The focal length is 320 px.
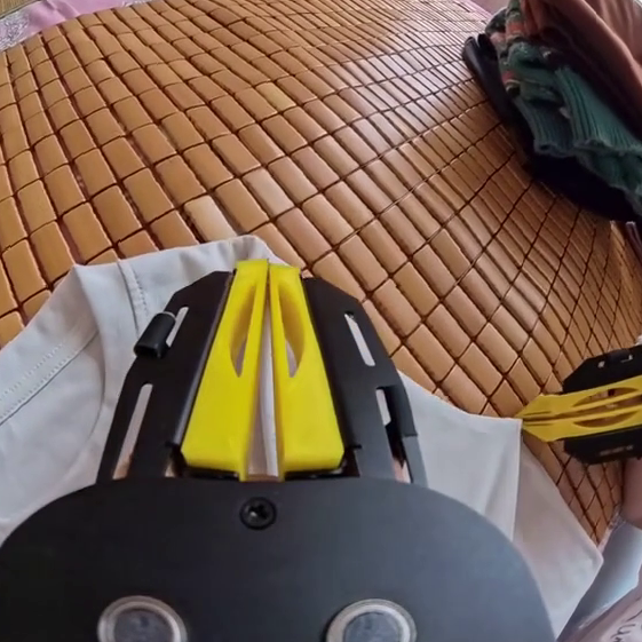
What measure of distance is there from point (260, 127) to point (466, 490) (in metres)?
0.296

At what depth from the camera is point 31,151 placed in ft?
0.509

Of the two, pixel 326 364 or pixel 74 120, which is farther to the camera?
pixel 74 120

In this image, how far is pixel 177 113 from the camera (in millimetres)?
202

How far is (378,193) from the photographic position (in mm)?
237

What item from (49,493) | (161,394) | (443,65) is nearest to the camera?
(161,394)

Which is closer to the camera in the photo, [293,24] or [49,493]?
[49,493]

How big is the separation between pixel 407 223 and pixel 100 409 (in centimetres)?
23.9

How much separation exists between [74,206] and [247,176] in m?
0.124

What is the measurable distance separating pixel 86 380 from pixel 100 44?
0.337 metres

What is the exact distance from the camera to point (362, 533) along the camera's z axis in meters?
0.051

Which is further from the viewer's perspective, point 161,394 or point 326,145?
point 326,145

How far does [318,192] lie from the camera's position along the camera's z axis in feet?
0.729

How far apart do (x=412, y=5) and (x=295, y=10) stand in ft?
1.064

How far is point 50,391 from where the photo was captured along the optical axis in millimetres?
131

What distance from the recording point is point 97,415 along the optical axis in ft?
0.452

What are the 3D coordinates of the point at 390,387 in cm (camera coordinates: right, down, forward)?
(1.8, 1.7, 8.3)

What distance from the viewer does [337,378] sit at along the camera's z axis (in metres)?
0.082

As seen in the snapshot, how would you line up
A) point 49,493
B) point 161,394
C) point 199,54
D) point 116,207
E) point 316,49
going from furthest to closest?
point 316,49, point 199,54, point 116,207, point 49,493, point 161,394

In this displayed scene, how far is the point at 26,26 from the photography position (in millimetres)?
168

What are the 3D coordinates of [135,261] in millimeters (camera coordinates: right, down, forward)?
(-103, -31, 158)

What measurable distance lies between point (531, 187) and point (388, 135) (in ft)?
0.642

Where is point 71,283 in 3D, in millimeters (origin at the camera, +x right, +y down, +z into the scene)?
(-134, -15, 140)
